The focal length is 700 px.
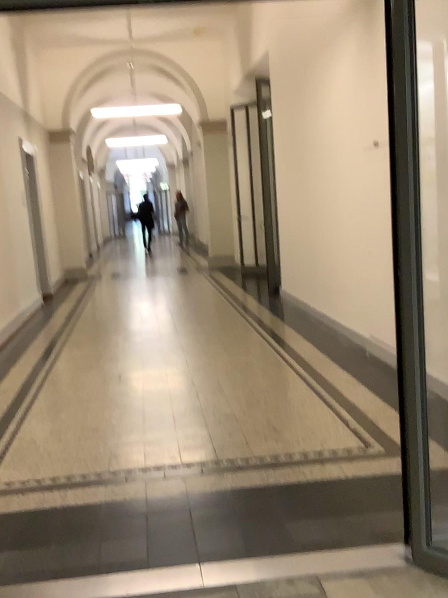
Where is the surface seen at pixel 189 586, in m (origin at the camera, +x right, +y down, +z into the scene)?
(-0.13, 1.06, 2.57)

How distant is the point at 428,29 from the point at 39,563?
367 cm

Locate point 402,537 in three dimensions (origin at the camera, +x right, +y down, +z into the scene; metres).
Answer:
(0.68, 0.91, 2.70)

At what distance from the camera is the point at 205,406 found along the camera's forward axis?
4.69 meters

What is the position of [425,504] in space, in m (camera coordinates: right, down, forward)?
(0.74, 0.76, 2.62)

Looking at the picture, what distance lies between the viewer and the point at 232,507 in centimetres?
320

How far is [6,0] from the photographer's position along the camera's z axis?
7.77ft

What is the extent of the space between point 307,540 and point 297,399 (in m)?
1.92

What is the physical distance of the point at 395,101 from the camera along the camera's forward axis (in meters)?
2.43

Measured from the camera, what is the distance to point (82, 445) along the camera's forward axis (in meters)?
4.12

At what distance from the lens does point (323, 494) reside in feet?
10.7

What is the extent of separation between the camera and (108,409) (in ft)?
15.6

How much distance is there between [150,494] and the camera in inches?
133

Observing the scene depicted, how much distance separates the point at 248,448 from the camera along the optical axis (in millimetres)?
3907
